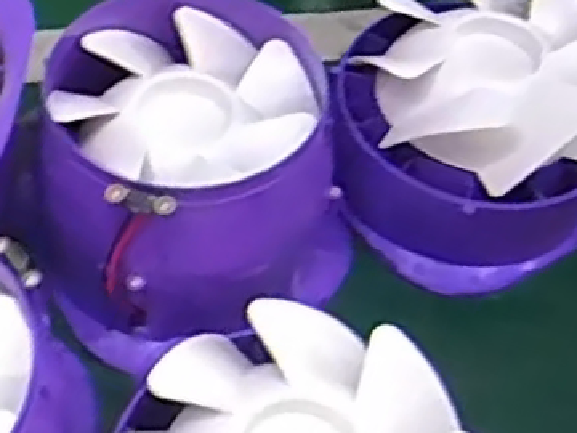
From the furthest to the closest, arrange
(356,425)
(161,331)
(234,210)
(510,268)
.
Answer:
1. (510,268)
2. (161,331)
3. (234,210)
4. (356,425)

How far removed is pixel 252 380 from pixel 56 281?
120 millimetres

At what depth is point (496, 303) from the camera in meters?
0.47

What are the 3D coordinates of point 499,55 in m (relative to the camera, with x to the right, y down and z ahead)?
(0.092, -0.071, 0.464)

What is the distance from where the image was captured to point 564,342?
0.46 m

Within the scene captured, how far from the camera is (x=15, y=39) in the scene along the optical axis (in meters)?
0.40

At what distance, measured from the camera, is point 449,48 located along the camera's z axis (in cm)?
46.3

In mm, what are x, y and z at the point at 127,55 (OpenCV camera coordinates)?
(-69, -70, 442)

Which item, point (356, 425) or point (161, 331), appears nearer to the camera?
point (356, 425)

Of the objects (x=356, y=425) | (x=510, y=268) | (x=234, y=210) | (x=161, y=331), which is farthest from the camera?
(x=510, y=268)

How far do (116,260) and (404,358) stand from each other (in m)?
0.11

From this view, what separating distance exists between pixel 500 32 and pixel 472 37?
14 mm

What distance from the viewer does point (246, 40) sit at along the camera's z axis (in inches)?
17.93

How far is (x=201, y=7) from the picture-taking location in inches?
17.64

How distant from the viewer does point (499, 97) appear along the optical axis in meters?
0.45

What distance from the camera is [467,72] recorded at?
0.46m

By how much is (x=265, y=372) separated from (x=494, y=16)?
20.8 cm

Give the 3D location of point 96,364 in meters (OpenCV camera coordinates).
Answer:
(-0.079, 0.062, 0.427)

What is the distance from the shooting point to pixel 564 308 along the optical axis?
0.47m

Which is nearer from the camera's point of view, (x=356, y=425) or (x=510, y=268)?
(x=356, y=425)

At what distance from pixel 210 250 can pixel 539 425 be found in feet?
0.51

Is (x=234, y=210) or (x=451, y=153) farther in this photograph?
(x=451, y=153)

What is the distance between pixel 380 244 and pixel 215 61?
114 millimetres
